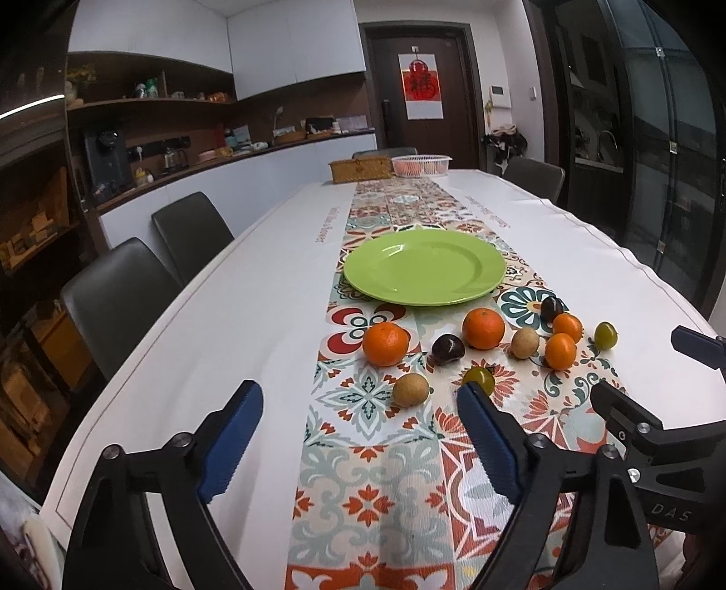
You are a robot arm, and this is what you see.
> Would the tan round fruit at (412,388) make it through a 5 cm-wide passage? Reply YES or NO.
YES
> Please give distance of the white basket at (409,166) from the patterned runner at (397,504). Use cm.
~116.4 cm
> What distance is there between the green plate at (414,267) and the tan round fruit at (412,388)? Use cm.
~22.0 cm
